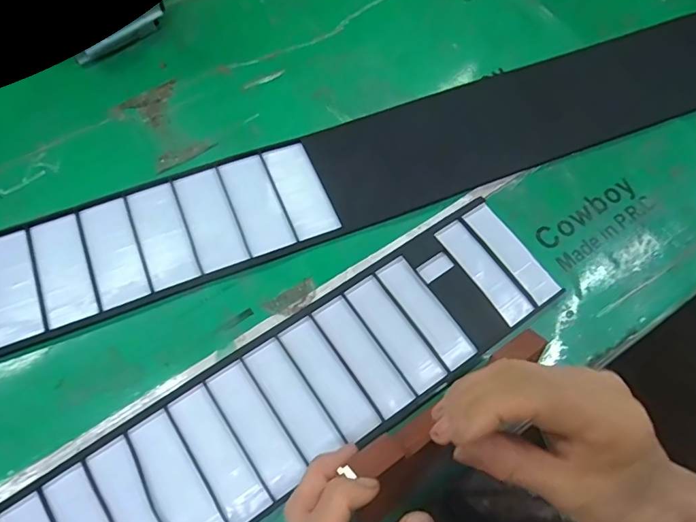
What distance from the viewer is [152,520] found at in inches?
10.95

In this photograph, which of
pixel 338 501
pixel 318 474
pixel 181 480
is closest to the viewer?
pixel 338 501

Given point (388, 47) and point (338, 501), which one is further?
point (388, 47)

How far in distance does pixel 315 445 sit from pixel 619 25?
49.4 cm

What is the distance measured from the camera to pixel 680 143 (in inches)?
16.87

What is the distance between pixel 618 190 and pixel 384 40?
25.2cm

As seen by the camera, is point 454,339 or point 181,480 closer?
point 181,480

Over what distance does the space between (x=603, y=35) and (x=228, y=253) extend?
426 mm

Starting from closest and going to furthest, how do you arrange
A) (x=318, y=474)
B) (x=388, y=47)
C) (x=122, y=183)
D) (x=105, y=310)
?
(x=318, y=474) < (x=105, y=310) < (x=122, y=183) < (x=388, y=47)

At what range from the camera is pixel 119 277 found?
0.342m

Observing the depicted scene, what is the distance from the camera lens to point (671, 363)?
56.0 centimetres

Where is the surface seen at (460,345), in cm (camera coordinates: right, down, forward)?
(7.9, 6.0, 34.1)

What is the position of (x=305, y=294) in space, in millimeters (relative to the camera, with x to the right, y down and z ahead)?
(-32, 25, 350)

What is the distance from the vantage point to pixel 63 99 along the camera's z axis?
0.411 meters

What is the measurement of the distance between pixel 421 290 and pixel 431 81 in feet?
0.677

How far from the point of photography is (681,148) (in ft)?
1.401

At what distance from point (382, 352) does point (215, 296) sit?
12.7cm

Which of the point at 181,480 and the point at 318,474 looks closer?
the point at 318,474

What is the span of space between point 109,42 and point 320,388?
0.359 metres

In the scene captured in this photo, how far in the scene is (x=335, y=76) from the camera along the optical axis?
1.453 feet

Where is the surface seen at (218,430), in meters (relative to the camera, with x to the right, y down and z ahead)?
(-0.084, 0.109, 0.301)

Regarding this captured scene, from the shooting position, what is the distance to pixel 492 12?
1.593 ft

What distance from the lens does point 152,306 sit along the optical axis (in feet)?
1.097
